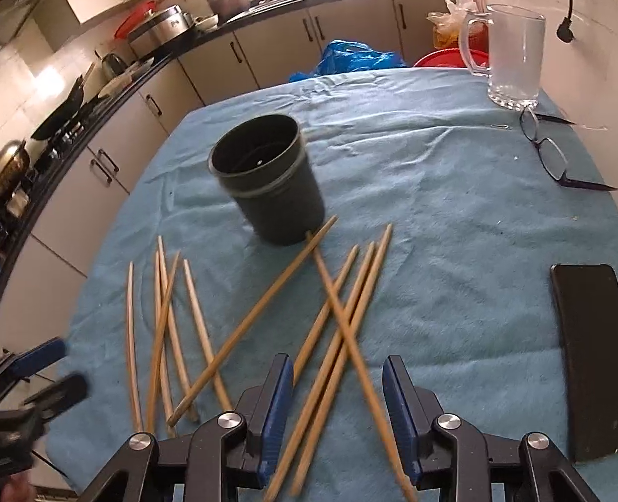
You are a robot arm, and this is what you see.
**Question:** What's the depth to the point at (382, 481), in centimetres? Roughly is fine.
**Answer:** I'd estimate 16 cm.

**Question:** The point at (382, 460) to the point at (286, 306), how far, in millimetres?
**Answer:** I get 146 mm.

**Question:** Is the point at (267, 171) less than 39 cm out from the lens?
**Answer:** yes

